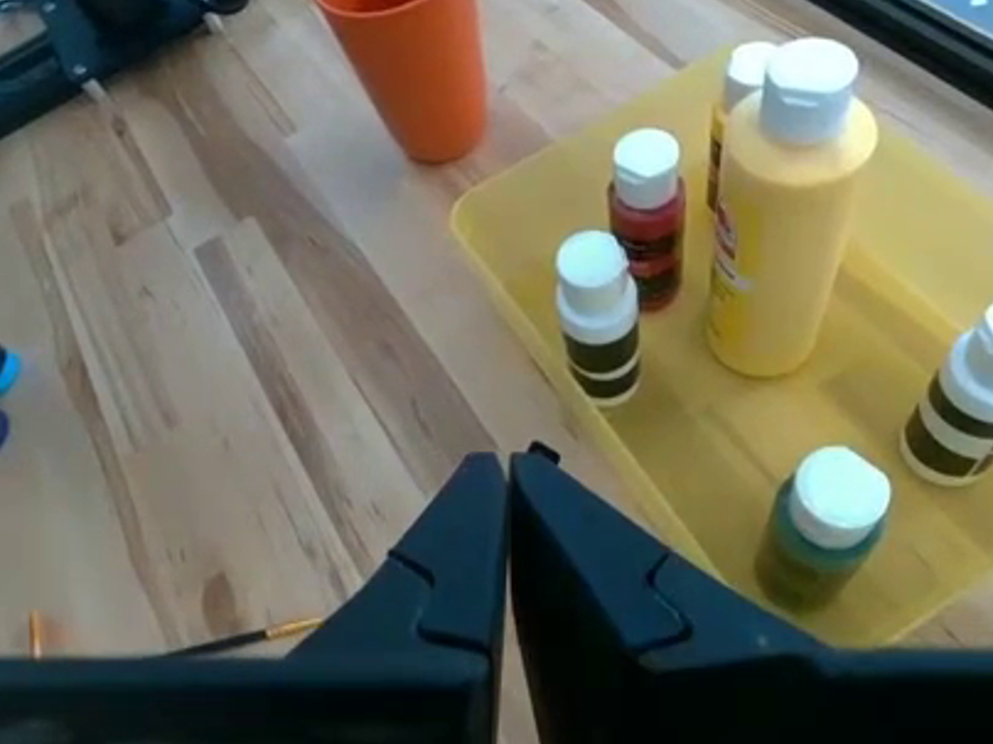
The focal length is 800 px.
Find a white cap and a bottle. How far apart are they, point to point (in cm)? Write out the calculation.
White cap: pixel (812, 65), depth: about 24.9 cm
Bottle: pixel (802, 131), depth: about 25.6 cm
Gap across the image: about 1.9 cm
Depth gap = 25.6 - 24.9 = 0.7 cm
Straight-line distance = sqrt(gap across the image^2 + depth gap^2) = sqrt(1.9^2 + 0.7^2) = 2.0 cm
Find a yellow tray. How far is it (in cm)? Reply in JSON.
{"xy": [709, 438], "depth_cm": 36.5}
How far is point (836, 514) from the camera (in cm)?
23.9
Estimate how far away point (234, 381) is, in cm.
44.4
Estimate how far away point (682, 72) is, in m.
0.39
